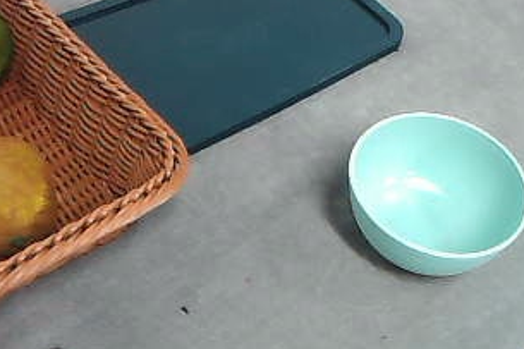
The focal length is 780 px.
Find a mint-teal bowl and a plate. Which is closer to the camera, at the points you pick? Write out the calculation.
Mint-teal bowl: pixel (438, 196), depth ≈ 54.5 cm
Plate: pixel (234, 38), depth ≈ 62.4 cm
Compare the depths: 54.5 < 62.4
Answer: mint-teal bowl
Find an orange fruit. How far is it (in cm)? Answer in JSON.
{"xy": [0, 196], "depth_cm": 42.7}
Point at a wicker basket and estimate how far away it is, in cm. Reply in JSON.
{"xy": [97, 100], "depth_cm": 49.0}
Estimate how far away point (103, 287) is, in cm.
46.5
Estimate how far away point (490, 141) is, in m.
0.525
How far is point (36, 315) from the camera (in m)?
0.446
